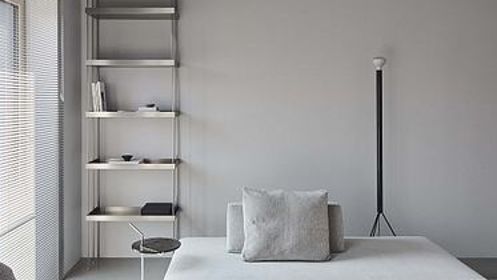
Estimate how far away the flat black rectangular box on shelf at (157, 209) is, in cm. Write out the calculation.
Edges: (140, 209), (174, 209)
Actual size ~ 29.3 cm
Size in the image = 174 - 140 = 34 px
Focal length ~ 590 px
Distance from the camera = focal length * actual size / size in the image = 590 * 29.3 / 34 = 508.4 cm
